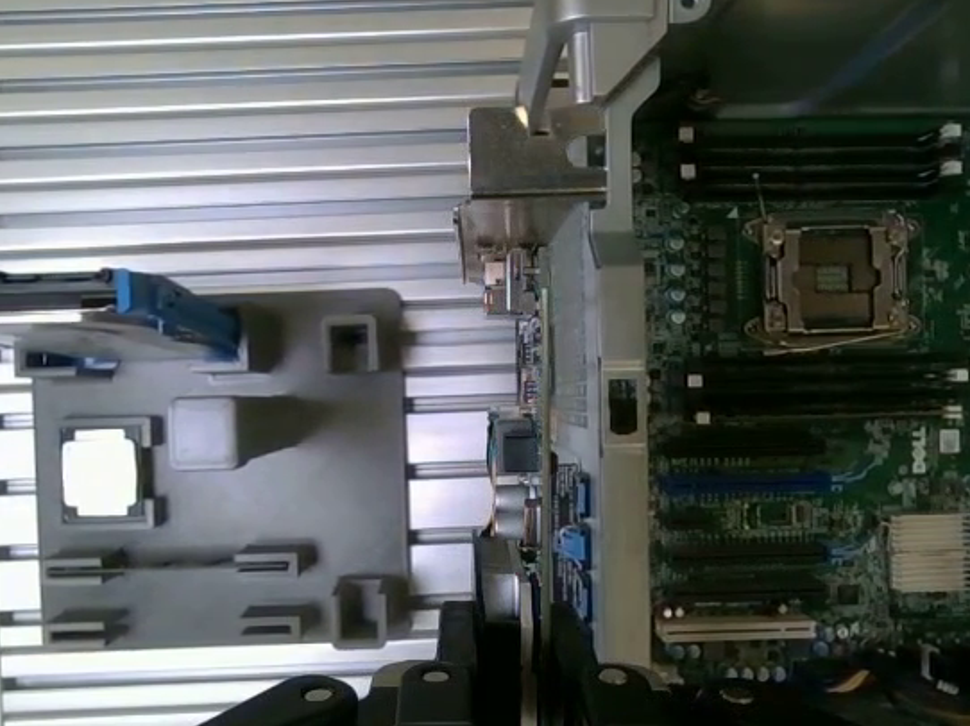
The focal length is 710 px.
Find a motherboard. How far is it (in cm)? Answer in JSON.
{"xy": [838, 265], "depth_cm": 39.8}
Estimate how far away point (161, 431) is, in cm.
41.1
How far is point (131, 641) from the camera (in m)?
0.41
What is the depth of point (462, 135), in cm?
41.8
